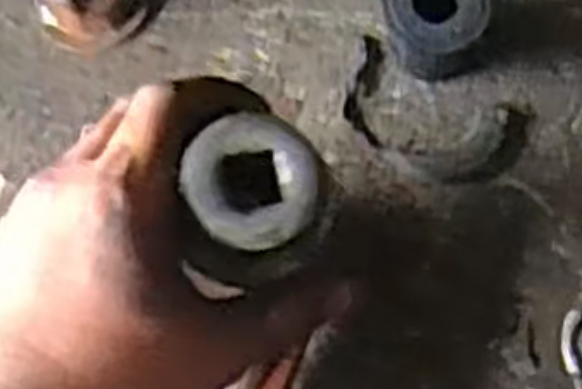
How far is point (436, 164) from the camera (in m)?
0.578
